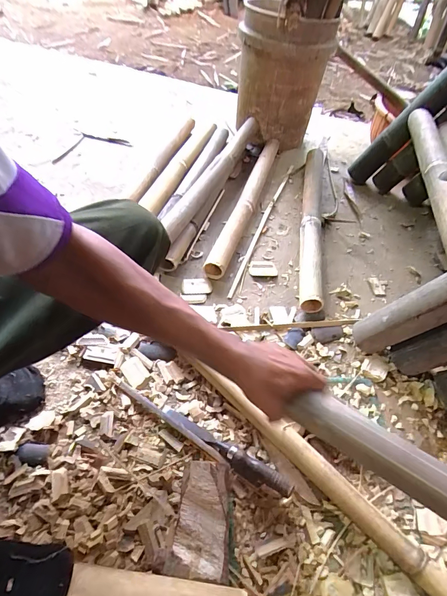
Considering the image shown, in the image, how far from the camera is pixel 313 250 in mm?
783

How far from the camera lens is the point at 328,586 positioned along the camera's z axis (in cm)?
46.4

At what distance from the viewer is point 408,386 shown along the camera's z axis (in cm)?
65.5

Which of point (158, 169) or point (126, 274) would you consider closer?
point (126, 274)

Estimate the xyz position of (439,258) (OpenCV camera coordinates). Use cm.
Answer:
(56.3, -10.3, 88.8)

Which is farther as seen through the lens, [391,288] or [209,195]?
[209,195]

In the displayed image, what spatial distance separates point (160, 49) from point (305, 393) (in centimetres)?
229.2

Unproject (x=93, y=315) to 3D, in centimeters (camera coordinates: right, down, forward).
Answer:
(-14.5, 2.0, 38.3)

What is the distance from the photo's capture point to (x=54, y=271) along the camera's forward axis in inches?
12.99

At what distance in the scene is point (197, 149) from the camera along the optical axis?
3.459ft

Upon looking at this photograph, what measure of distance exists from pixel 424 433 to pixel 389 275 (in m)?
0.378

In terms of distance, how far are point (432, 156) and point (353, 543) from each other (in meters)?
0.759

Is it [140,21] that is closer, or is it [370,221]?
[370,221]

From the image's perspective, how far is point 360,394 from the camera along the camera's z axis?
64.1 cm

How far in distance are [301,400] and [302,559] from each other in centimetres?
23.6

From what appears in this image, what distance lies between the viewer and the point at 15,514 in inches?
19.36

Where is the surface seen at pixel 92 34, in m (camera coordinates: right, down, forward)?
(-0.832, -1.669, 2.165)

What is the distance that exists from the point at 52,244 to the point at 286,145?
3.486 ft

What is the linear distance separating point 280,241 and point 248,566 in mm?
680

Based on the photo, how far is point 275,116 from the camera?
1.085m

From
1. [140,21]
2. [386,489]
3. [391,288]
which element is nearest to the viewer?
[386,489]

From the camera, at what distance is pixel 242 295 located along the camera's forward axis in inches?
30.59

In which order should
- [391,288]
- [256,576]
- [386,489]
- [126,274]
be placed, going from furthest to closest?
[391,288] > [386,489] > [256,576] > [126,274]
